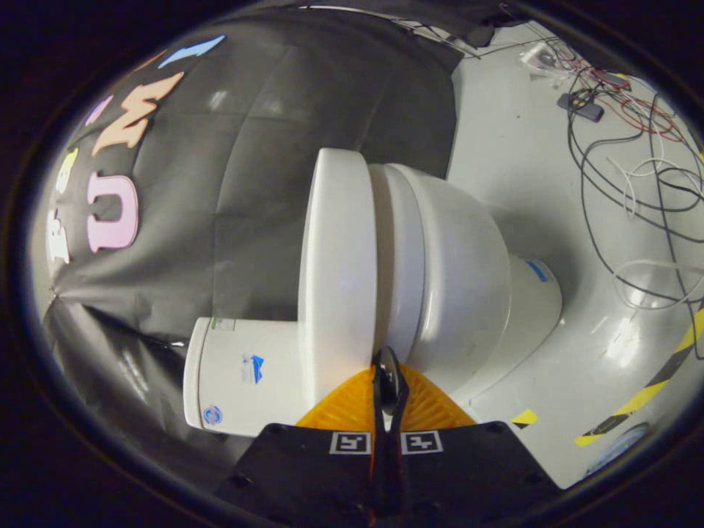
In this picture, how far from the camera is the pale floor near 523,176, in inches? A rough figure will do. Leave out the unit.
15
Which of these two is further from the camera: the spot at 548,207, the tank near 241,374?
tank near 241,374
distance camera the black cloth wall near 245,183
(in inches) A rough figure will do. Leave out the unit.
22
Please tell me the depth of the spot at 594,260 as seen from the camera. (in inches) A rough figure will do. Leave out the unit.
9
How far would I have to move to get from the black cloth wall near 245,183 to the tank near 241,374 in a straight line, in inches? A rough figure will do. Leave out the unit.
21
